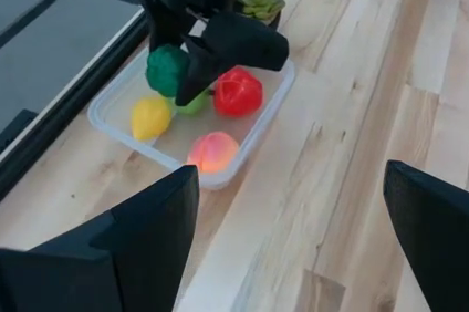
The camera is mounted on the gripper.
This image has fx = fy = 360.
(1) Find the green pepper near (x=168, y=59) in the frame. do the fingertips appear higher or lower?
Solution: lower
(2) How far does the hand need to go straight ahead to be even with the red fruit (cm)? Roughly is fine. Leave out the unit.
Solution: 29
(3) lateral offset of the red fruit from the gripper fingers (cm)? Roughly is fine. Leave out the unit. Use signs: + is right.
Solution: -3
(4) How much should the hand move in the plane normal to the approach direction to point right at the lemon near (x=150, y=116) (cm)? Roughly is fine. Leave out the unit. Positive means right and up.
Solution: [-13, -8]
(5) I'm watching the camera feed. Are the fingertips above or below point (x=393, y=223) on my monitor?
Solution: above
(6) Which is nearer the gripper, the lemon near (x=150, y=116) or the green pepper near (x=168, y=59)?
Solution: green pepper
